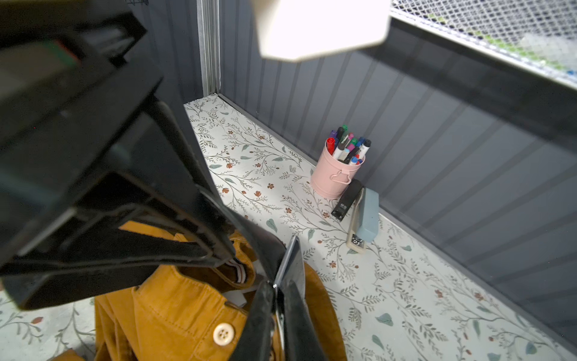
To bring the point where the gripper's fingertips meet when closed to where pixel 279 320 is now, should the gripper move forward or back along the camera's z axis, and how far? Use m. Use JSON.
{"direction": "back", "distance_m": 0.021}

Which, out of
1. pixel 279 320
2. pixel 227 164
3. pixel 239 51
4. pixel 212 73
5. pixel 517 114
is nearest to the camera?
pixel 279 320

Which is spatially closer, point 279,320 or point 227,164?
point 279,320

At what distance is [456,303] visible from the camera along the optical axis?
40.3 cm

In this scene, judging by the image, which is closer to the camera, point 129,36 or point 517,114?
point 129,36

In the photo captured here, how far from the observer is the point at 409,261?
444 millimetres

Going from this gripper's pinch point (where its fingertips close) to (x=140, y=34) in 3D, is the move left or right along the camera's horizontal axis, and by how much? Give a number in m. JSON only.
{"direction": "left", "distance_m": 0.058}

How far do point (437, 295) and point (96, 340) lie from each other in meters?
0.58

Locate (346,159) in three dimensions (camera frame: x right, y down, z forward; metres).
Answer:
(0.146, -0.035, 0.439)

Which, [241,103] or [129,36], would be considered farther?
[241,103]

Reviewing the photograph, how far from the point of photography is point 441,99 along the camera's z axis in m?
0.36

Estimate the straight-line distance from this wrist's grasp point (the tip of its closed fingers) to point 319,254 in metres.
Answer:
0.34

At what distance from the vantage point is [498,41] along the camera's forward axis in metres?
0.22

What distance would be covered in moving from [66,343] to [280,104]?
1.967 ft

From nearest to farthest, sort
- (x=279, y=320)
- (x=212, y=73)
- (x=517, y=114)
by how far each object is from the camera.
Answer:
(x=279, y=320) < (x=517, y=114) < (x=212, y=73)

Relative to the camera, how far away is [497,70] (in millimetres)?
308

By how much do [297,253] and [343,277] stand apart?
0.33 m

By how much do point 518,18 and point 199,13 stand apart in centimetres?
65.8

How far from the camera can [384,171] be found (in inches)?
19.38

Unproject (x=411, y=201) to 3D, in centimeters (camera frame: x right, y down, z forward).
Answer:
(31.6, 5.5, 48.2)

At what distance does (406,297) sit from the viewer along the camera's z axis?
392 mm

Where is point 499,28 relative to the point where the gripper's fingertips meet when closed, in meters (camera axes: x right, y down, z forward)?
(0.236, -0.199, 0.121)

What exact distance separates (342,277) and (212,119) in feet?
1.76

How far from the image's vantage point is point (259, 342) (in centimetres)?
5.7

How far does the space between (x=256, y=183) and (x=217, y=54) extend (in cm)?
45.0

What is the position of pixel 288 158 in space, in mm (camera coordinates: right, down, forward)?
(25, -50, 581)

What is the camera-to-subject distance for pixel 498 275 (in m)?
0.44
